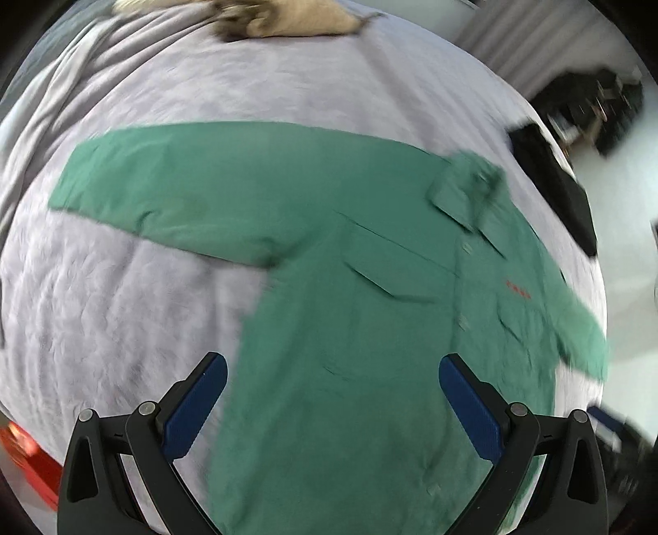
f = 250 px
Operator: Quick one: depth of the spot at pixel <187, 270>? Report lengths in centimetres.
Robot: 24.8
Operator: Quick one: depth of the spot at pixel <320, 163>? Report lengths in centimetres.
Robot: 31.4
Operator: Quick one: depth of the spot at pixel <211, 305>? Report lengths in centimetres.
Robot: 24.6
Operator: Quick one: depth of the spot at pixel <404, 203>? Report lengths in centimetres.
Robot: 33.0
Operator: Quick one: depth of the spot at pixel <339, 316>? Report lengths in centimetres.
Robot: 26.2
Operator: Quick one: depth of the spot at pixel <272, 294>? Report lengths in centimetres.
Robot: 25.0
